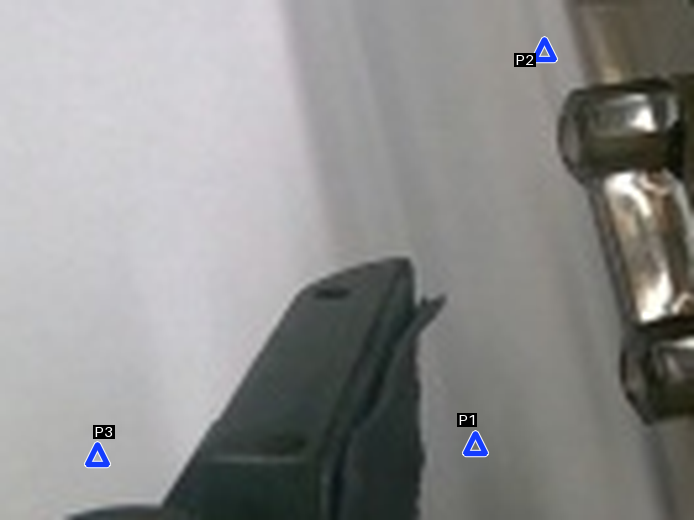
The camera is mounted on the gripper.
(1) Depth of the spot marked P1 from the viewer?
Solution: Approx. 0.16 metres
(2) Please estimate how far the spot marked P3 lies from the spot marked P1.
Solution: Approx. 0.05 metres
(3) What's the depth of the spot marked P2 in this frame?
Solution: Approx. 0.18 metres
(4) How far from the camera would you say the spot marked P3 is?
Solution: Approx. 0.15 metres
